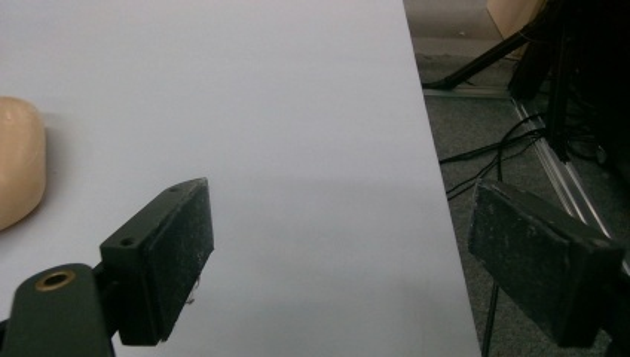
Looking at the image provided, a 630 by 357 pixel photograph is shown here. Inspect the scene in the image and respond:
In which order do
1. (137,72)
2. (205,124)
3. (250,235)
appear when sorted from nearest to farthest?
(250,235) → (205,124) → (137,72)

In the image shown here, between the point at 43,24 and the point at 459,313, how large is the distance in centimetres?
38.7

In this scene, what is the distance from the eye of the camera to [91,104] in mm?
198

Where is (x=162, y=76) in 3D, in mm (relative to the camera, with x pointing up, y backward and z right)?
(68, -215, -101)

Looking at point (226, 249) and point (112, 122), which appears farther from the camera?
point (112, 122)

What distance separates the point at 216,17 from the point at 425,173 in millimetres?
229

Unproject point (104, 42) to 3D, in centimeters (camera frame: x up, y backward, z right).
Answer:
(10.8, -25.6, -16.8)

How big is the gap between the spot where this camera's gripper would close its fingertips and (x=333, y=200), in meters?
0.029

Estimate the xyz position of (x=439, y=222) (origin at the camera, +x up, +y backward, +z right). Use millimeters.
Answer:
(-18, -131, 51)

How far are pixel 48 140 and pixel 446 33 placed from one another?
140.6cm

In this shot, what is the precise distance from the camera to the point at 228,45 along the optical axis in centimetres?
23.8

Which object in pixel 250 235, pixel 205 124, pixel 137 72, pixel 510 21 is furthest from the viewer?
pixel 510 21

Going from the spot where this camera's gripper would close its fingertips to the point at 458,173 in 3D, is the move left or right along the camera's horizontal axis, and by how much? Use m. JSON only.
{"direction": "right", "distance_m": 0.413}

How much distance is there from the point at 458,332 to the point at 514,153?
3.407 feet

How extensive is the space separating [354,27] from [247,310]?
0.214m

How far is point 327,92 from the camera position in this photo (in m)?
0.191

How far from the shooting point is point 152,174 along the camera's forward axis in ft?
0.509

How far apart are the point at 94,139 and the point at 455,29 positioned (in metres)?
1.431

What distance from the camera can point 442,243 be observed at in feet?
0.411

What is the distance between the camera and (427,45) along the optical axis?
1.245m

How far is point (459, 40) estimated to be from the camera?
1.253 meters

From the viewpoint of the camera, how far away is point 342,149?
16.0 cm

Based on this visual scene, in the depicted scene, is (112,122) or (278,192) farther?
(112,122)

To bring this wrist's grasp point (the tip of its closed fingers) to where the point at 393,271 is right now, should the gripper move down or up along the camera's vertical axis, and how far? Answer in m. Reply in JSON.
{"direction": "down", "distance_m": 0.028}

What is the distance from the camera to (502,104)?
1109 millimetres

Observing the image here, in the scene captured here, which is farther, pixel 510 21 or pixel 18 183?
pixel 510 21

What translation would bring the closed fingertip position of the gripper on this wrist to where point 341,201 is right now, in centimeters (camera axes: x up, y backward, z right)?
(-0.4, -2.8, 0.3)
